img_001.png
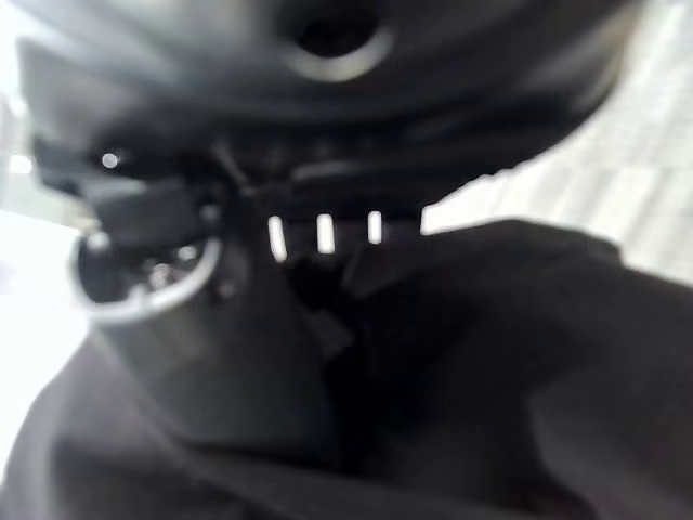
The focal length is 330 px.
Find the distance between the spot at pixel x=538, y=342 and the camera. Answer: around 81 millimeters
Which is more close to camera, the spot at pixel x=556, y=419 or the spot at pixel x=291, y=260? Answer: the spot at pixel x=556, y=419
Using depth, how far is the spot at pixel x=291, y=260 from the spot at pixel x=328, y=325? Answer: around 24 millimeters
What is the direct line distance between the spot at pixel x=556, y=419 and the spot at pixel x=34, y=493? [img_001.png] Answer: around 111 millimeters
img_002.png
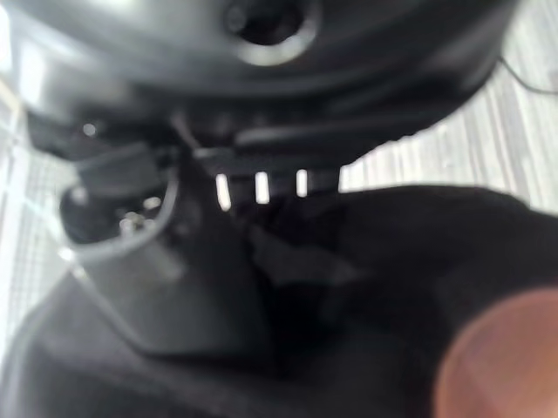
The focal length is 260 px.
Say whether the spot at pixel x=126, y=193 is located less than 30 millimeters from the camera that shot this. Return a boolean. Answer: false
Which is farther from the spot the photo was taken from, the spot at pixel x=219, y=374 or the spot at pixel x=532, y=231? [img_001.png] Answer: the spot at pixel x=532, y=231
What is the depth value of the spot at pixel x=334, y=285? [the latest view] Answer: around 78 millimeters
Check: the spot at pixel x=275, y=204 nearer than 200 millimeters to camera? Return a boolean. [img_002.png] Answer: true
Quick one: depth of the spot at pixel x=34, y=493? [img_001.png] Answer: around 67 millimeters
